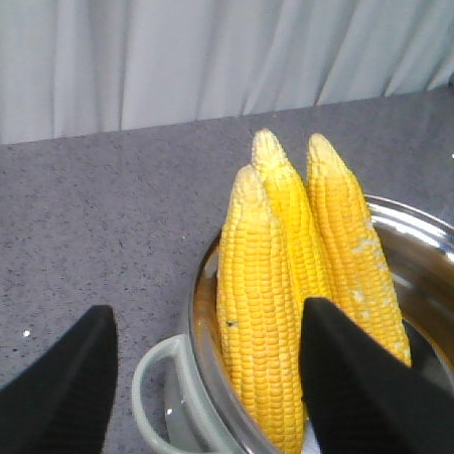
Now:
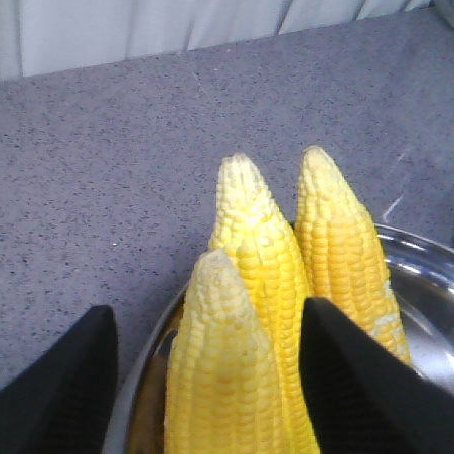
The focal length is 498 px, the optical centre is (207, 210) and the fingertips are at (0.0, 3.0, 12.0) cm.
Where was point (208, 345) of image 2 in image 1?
[242, 215]
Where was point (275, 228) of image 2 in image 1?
[287, 171]
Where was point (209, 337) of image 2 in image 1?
[243, 211]
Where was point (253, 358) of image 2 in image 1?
[268, 225]
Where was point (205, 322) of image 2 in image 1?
[241, 203]
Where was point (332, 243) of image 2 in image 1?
[328, 189]
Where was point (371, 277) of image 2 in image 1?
[356, 212]
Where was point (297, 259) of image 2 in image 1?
[302, 192]
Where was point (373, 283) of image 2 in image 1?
[357, 216]
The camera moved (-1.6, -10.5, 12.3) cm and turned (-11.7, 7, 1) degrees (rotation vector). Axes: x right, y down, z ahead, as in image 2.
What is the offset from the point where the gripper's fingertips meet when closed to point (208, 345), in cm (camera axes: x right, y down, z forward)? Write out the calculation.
Match in image 1: (242, 215)
Lens distortion: small
Corrected for the turn = (242, 215) rotated by (11.7, -7, -1) degrees = (180, 112)
Shift in y = 112 - 345 = -233 px
Pixels from centre = 112 - 210 = -98 px
Depth = (focal length * move down - pixels from centre * move ahead) / shift = (498 * (-10.5) - (-98) * 12.3) / (-233) = (-5229 - (-1205.4)) / (-233) = -4023.6 / (-233) = 17.3 cm
Right of the camera = (x - centre x) * depth / focal length = (208 - 207) * 17.3 / 498 = 0.0 cm
Down from the camera = (y - centre y) * depth / focal length = (345 - 210) * 17.3 / 498 = 4.7 cm
Offset = (right, down, depth) - fingertips = (0.0, 4.7, 17.3) - (0.0, 3.0, 12.0) = (0.0, 1.7, 5.3) cm
If I closed now, would that point be between the fingertips? no
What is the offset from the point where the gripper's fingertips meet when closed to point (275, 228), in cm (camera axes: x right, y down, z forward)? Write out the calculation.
Match in image 1: (287, 171)
Lens distortion: small
Corrected for the turn = (287, 171) rotated by (11.7, -7, -1) degrees = (226, 66)
Shift in y = 66 - 228 = -162 px
Pixels from centre = 66 - 210 = -144 px
Depth = (focal length * move down - pixels from centre * move ahead) / shift = (498 * (-10.5) - (-144) * 12.3) / (-162) = (-5229 - (-1771.2)) / (-162) = -3457.8 / (-162) = 21.3 cm
Right of the camera = (x - centre x) * depth / focal length = (275 - 207) * 21.3 / 498 = 2.9 cm
Down from the camera = (y - centre y) * depth / focal length = (228 - 210) * 21.3 / 498 = 0.8 cm
Offset = (right, down, depth) - fingertips = (2.9, 0.8, 21.3) - (0.0, 3.0, 12.0) = (2.9, -2.2, 9.3) cm
If I closed now, would that point be between the fingertips? no
